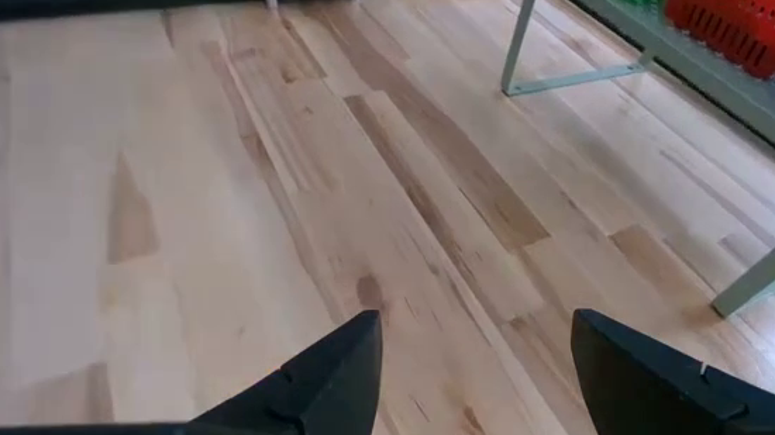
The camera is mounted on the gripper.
Suppose a robot must pull the red basket at (754, 27), not push it, so it lines up with the image centre. Which side of the red basket at (754, 27) should the gripper hold, right or left?
left
With x increasing rightward, is the step dx from the image centre to the red basket at (754, 27) positive?
yes
